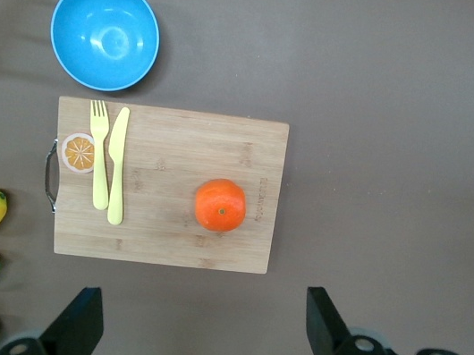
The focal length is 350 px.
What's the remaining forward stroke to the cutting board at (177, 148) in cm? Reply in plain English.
Moving straight along its axis, the tool tip reaches the level of the cutting board at (177, 148) after 34.5 centimetres.
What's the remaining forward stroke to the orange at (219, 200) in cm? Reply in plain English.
Moving straight along its axis, the tool tip reaches the level of the orange at (219, 200) after 29.7 centimetres.
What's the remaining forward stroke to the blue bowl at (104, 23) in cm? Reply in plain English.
Moving straight along its axis, the tool tip reaches the level of the blue bowl at (104, 23) after 32.1 centimetres.
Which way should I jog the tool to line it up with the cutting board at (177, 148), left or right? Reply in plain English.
To grasp the cutting board at (177, 148), the jaws have to slide left.
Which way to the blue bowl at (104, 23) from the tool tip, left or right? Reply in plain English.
From the hand's current position, the blue bowl at (104, 23) is to the left.
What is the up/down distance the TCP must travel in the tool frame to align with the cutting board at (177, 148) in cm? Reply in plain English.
In the eye-in-hand camera, the up/down gap between the gripper's aim and the cutting board at (177, 148) is 5.4 centimetres up.
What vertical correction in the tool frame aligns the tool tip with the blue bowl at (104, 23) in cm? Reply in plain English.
Measured in the wrist cam image, the blue bowl at (104, 23)'s vertical distance from the end effector's aim line is 22.4 centimetres up.
